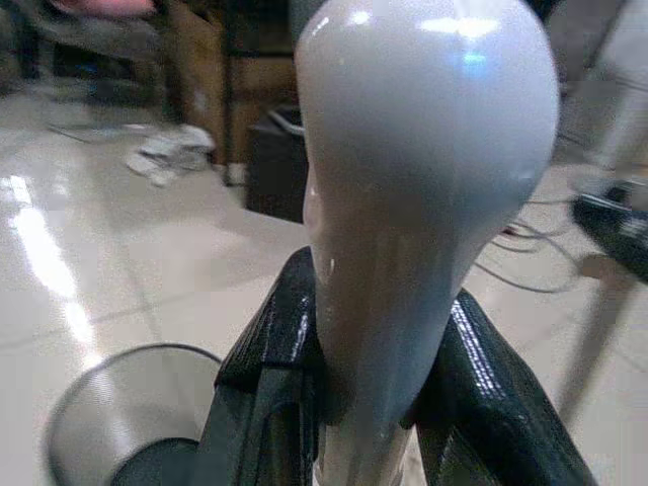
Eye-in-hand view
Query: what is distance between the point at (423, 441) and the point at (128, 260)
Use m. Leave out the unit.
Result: 1.116
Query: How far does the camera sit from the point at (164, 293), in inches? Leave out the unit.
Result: 38.9
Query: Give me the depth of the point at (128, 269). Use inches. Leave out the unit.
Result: 40.4
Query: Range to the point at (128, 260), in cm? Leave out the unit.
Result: 105.1
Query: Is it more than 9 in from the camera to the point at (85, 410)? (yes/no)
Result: Yes.
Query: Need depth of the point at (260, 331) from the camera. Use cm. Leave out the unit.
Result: 6.1
